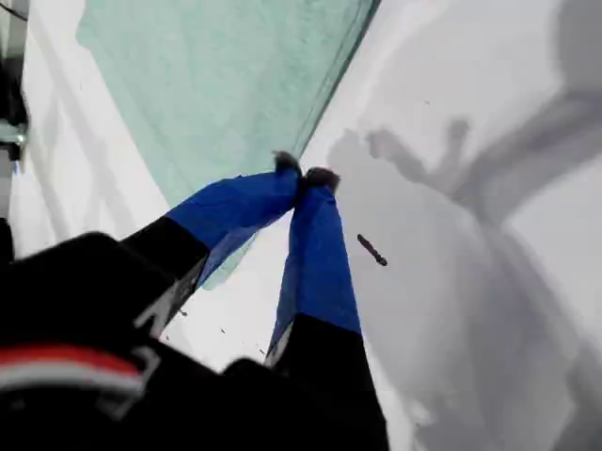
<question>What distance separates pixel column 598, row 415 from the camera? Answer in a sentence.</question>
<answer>It's roughly 16.1 cm from the lens.</answer>
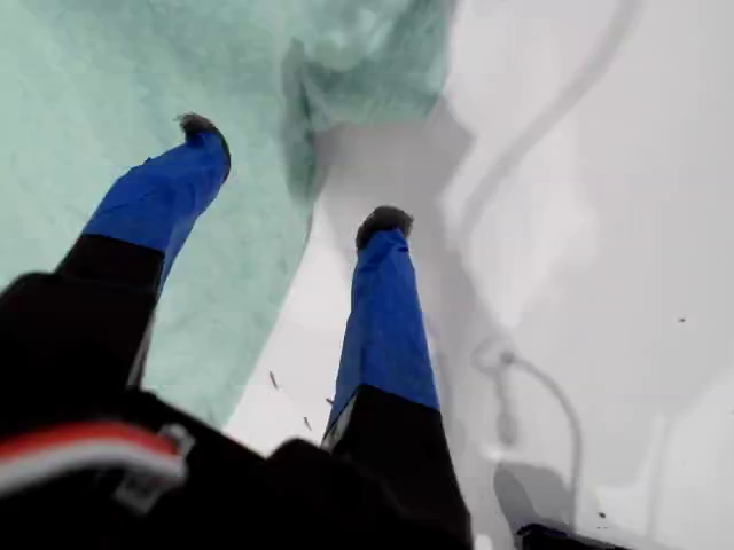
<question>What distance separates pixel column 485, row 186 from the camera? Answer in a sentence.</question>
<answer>It's roughly 21.2 cm from the lens.</answer>
